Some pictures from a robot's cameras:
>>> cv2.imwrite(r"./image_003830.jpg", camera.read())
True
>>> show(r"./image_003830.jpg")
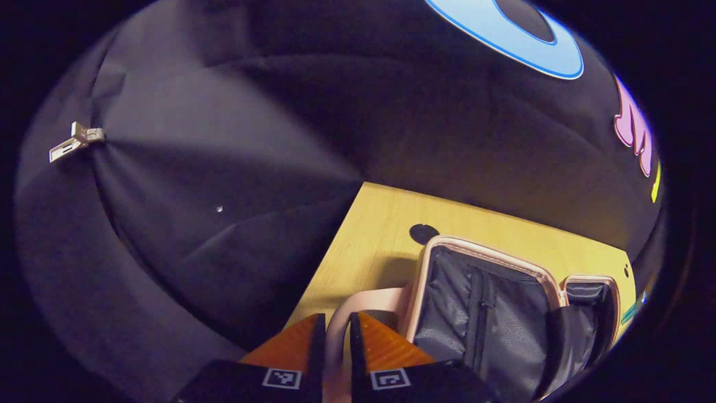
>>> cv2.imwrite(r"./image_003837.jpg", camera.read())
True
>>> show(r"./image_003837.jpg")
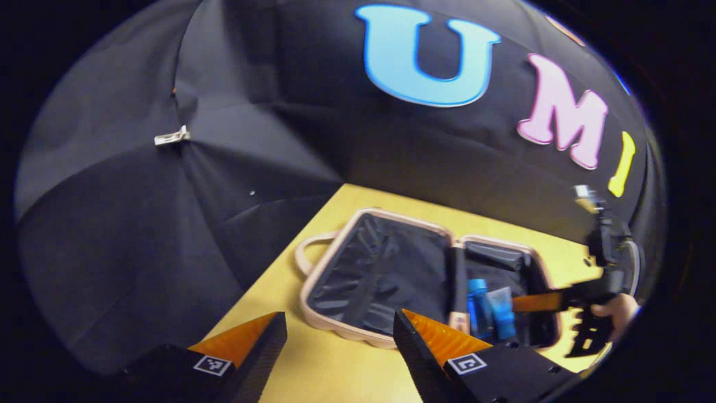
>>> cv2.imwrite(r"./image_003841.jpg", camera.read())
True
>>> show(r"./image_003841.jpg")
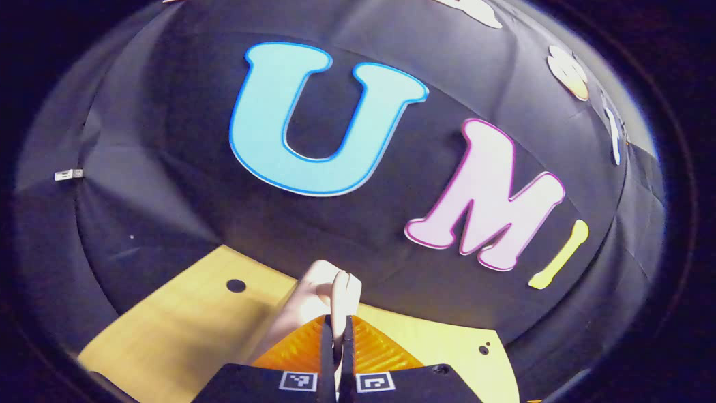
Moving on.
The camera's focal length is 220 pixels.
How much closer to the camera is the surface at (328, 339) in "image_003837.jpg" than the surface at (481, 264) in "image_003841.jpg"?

20.8 centimeters

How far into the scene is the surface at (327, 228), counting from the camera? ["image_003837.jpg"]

51.7 centimeters

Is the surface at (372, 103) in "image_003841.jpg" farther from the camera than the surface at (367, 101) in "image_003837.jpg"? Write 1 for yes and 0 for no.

0

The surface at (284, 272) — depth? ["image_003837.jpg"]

36.8 centimeters

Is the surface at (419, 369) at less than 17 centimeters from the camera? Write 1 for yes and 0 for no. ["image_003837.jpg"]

1

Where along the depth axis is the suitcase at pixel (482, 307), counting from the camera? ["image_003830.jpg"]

17.8 centimeters

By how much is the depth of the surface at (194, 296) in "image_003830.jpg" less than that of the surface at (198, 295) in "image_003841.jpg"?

11.1 centimeters

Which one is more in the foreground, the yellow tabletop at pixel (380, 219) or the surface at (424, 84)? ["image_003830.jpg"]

The surface at (424, 84)

